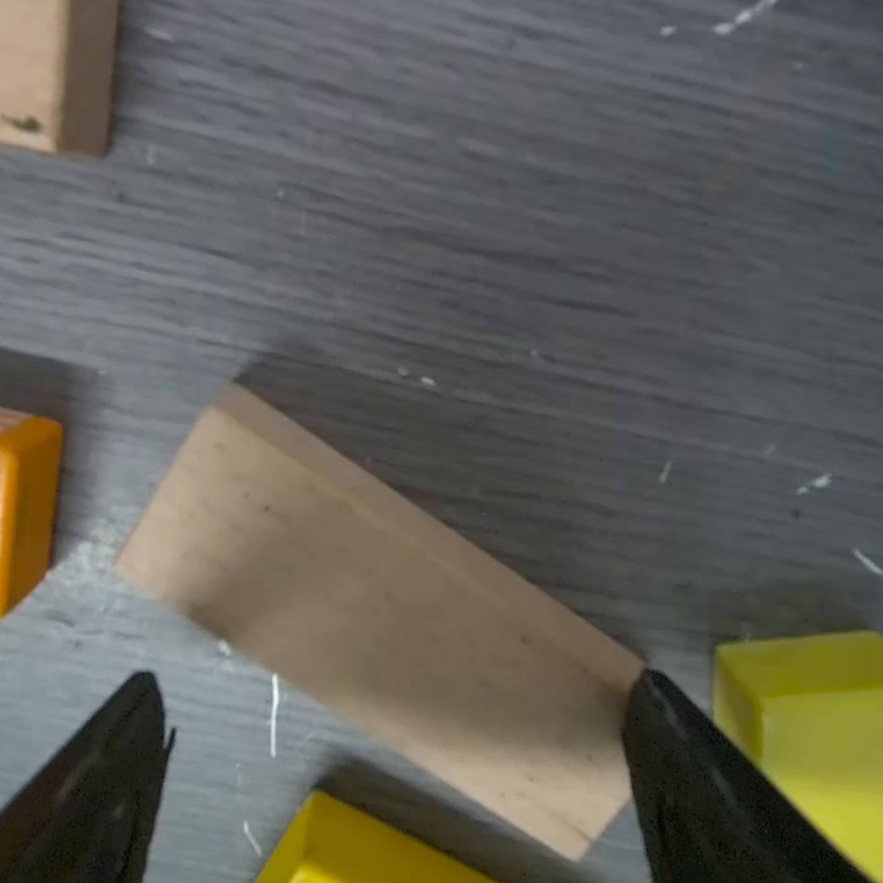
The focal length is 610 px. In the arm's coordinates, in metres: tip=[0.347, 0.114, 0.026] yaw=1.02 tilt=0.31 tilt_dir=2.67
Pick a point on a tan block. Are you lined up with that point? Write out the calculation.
Tan block: pixel (378, 614)
Where the gripper would land: (416, 694)
Offset right in the image ≈ -0.006 m
Offset up in the image ≈ 0.013 m
Image right, in the arm's axes = (cos(yaw), sin(yaw)) = (cos(1.02), sin(1.02)) = (0.523, 0.852)
Image up, in the arm's axes = (-sin(yaw), cos(yaw)) = (-0.852, 0.523)
Move = offset right × image right + offset up × image up = -0.006 × (0.523, 0.852) + 0.013 × (-0.852, 0.523) = (-0.014, 0.002) m
Target = tip + move = (0.347, 0.114) + (-0.014, 0.002) = (0.333, 0.116) m
Length of the move = √((-0.014)² + 0.002²) = 0.014 m
Lined up (within 0.02 m)? 0.014 < 0.02, so yes
